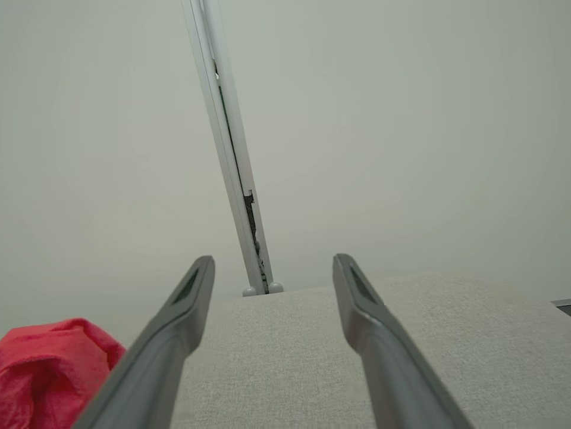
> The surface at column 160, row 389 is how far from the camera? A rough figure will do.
2in
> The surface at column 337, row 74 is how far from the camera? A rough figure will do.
26in
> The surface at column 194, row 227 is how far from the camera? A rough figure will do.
29in
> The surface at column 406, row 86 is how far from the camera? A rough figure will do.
26in
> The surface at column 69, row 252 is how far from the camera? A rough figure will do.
29in
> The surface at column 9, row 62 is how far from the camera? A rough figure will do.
25in
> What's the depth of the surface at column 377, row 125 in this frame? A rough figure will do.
27in
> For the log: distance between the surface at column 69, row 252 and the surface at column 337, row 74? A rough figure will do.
32in
